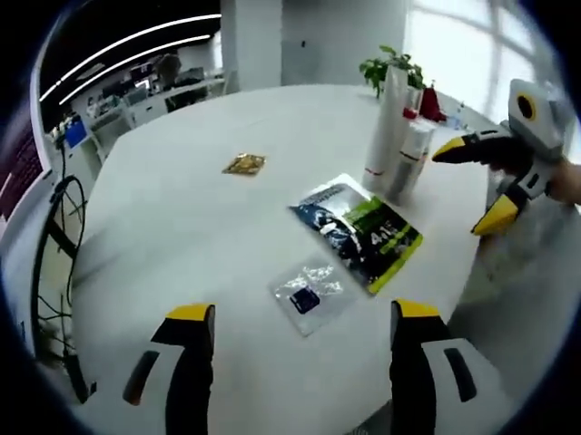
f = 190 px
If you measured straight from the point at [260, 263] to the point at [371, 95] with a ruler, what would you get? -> 49.8 inches
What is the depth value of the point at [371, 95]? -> 39.1 inches
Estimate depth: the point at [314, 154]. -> 14.1 inches
